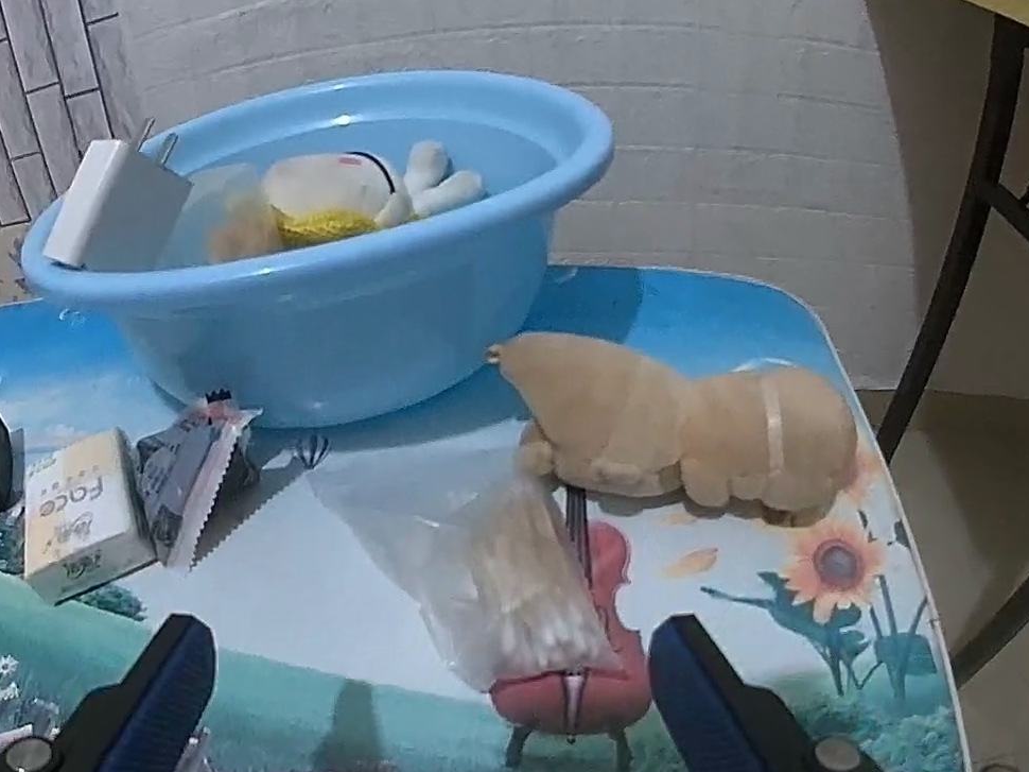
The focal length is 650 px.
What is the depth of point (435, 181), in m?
0.335
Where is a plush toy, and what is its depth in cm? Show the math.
Position in the image: (618, 424)
Endpoints: (659, 494), (677, 373)
Apparent size = sqrt((677 - 659)^2 + (494 - 373)^2) = 122 px
Real size ≈ 3.8 cm
Depth = focal length * real size / apparent size = 650 * 3.8 / 122 = 20.2 cm
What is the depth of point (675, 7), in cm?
56.2
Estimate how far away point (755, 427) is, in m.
0.174
